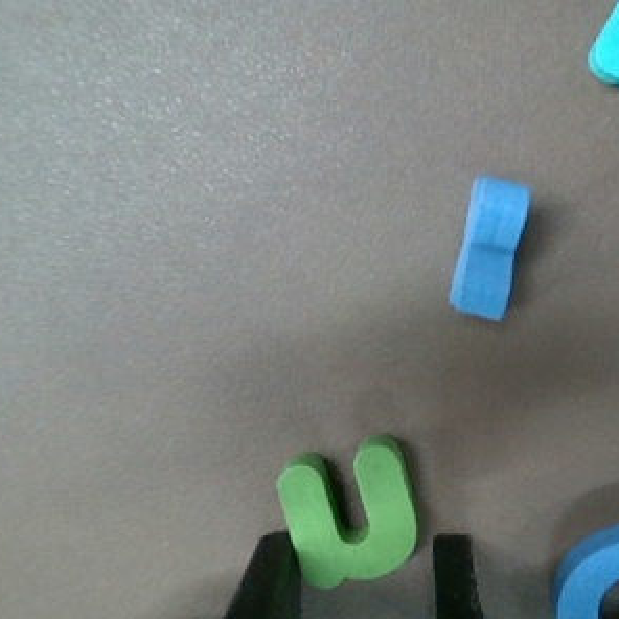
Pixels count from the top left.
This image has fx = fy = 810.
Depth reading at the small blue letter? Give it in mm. Roughly 133 mm
